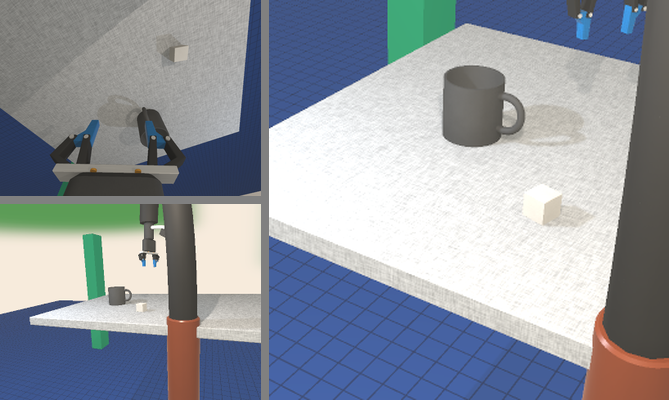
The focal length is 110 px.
In terms of distance from the camera, does the mug at pixel (156, 122) exceed the block at pixel (178, 53)? Answer: yes
So how far away from us is the spot at (229, 161) in this picture? No need to be exact. Answer: 1966 millimetres
How far back from the lens is the spot at (248, 11)? No need to be exact. Answer: 224 millimetres
What's the depth of the spot at (78, 14) in this frame? No need to be exact. Answer: 209 millimetres
What's the range from the camera to the spot at (6, 11)? No need to be exact. Answer: 201 millimetres
Estimate how far the mug at pixel (156, 122) lies from the block at pixel (178, 53) in the physical scene. No need to be exact. Answer: 171 millimetres
What's the length of the vector from the spot at (6, 11) to the spot at (237, 84)? No need to be exact. Answer: 566 millimetres
